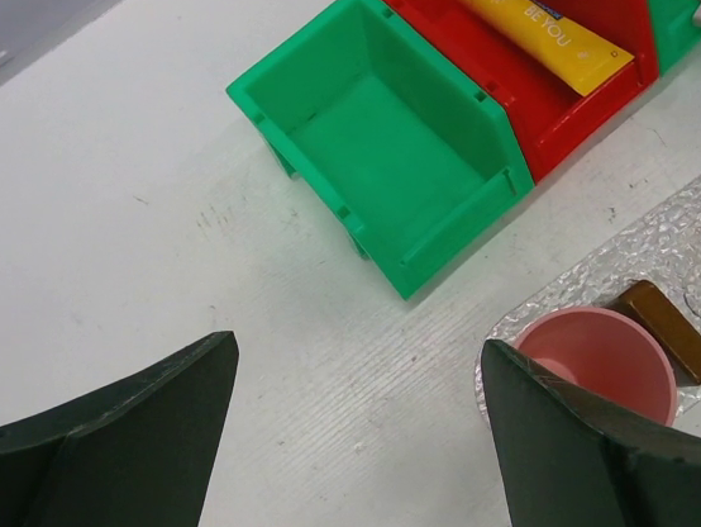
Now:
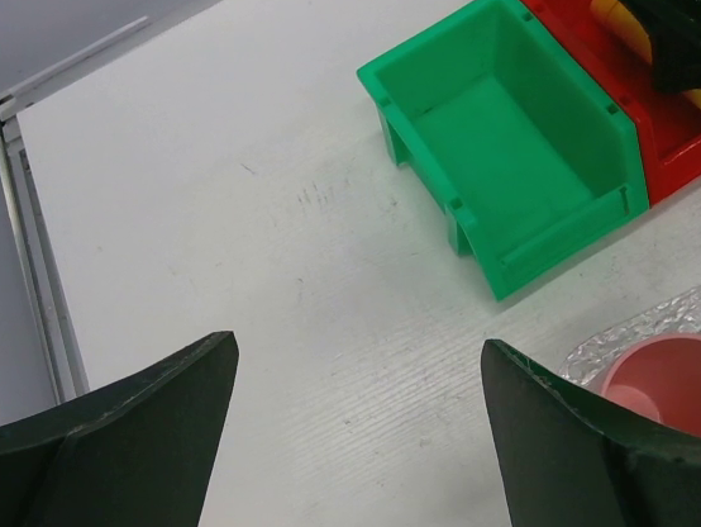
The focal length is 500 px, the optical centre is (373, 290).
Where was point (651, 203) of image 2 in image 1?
[535, 181]
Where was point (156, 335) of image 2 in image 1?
[70, 389]
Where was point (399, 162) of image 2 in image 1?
[290, 174]
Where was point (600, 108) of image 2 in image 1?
[470, 96]
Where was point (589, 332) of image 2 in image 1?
[501, 312]
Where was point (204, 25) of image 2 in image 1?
[70, 55]
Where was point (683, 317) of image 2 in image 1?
[585, 283]
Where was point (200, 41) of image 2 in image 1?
[68, 72]
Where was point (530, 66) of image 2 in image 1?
[403, 60]
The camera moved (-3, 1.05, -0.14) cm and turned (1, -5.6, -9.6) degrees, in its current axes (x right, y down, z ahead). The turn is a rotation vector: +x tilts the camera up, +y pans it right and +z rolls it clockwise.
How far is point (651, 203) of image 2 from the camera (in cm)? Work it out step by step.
In image 1: (535, 181)
Lens distortion: small
Without the rotation = (535, 181) rotated by (-1, 5.6, 9.6) degrees = (606, 220)
Shift in x = 606 − 651 = -45 px
Pixels from centre = 606 − 373 = 233 px
Depth = (focal length × move right − pixels from centre × move ahead) / shift = (500 × (-3) − 233 × (-0.14)) / (-45) = (-1500 − (-32.62)) / (-45) = -1467.38 / (-45) = 32.6 cm
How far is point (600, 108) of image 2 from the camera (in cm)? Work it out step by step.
In image 1: (470, 96)
Lens distortion: small
Without the rotation = (470, 96) rotated by (-1, 5.6, 9.6) degrees = (552, 124)
Shift in x = 552 − 600 = -48 px
Pixels from centre = 552 − 373 = 179 px
Depth = (focal length × move right − pixels from centre × move ahead) / shift = (500 × (-3) − 179 × (-0.14)) / (-48) = (-1500 − (-25.06)) / (-48) = -1474.94 / (-48) = 30.7 cm
